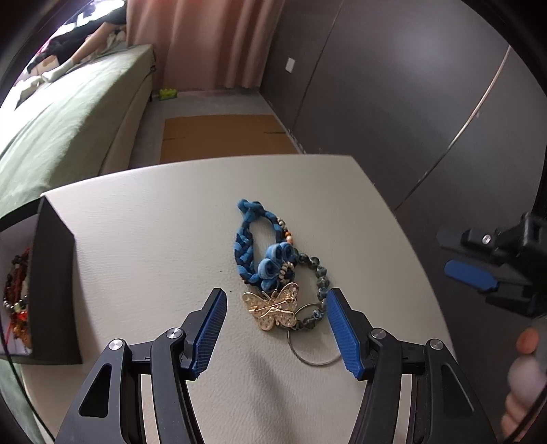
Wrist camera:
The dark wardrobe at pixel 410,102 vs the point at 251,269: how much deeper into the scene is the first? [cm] 27.0 cm
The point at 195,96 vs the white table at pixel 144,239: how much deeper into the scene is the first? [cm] 101.8 cm
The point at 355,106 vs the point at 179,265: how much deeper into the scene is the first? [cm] 48.1 cm
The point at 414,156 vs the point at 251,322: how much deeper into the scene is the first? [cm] 33.7 cm
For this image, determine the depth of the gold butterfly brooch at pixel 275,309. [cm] 13.6 cm
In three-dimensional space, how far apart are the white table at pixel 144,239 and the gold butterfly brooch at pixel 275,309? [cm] 11.9 cm
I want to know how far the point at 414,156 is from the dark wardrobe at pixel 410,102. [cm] 16.8 cm
